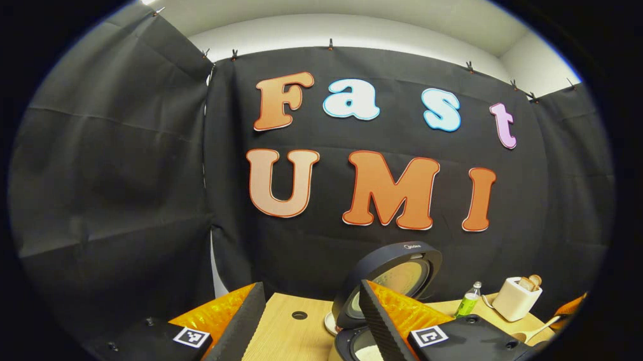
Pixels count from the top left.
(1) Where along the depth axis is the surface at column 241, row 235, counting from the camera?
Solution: 93.9 cm
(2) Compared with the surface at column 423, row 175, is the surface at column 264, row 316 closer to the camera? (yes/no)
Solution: yes
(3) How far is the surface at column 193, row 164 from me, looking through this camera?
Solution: 81.2 cm
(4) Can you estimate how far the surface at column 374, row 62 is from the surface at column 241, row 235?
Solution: 118.6 cm
